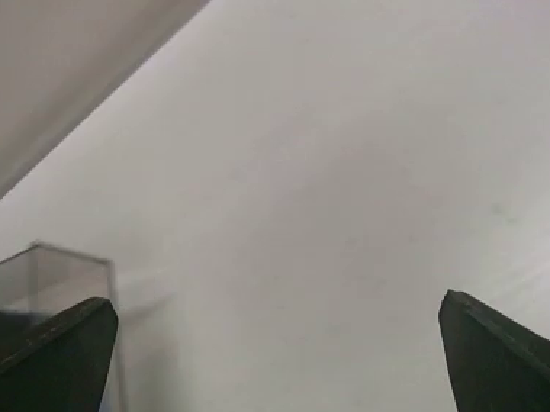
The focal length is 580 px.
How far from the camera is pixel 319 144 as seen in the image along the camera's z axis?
1.526ft

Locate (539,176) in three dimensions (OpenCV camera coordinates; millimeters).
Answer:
(173, -19, 370)

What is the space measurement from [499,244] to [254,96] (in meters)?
0.251

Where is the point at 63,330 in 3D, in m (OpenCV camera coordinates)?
(-0.044, 0.026, 0.118)

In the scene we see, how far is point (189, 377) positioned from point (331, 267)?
0.507 ft

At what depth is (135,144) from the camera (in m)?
0.580

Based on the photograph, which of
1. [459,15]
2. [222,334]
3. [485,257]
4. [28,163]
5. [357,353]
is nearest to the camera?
[485,257]

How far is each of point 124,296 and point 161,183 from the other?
0.365 ft

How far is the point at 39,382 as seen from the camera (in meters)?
0.107

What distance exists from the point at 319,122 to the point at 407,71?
7.9 centimetres

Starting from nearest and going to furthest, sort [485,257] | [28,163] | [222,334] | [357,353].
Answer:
[485,257]
[357,353]
[222,334]
[28,163]

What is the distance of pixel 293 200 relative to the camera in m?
0.464

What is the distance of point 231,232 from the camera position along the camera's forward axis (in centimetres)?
48.9

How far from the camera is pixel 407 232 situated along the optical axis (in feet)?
1.335

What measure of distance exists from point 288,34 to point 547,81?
22.7cm

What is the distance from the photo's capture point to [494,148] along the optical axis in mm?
390

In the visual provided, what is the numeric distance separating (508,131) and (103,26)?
1.319 feet

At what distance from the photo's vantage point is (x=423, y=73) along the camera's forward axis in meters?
0.434

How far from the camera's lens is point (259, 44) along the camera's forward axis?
0.530 m

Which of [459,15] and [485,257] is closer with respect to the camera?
[485,257]

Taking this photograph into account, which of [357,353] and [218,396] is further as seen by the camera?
[218,396]

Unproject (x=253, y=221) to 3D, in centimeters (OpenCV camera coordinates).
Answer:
(-1.8, 1.3, 48.0)

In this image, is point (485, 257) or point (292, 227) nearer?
point (485, 257)
